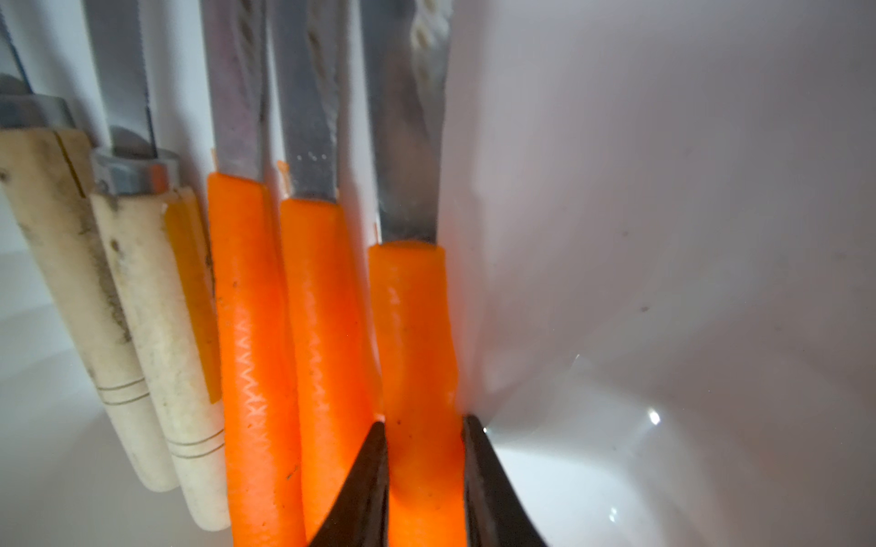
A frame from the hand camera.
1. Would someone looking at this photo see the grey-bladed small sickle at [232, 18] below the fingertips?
No.
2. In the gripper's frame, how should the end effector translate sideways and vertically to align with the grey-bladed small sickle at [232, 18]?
Left by 41 mm; up by 102 mm.
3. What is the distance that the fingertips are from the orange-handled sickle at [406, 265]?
Approximately 56 mm.
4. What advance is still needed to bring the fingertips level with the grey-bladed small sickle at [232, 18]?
Approximately 16 mm.
